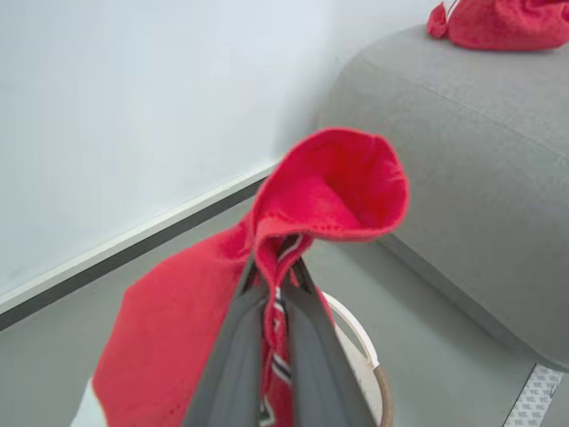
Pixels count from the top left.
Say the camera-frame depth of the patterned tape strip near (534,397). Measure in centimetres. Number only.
45.2

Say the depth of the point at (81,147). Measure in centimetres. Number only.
38.9

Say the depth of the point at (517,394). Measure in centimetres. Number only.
45.4

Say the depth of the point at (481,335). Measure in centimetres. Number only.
51.6

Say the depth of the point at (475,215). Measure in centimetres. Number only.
38.5

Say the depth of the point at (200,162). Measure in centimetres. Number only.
54.6

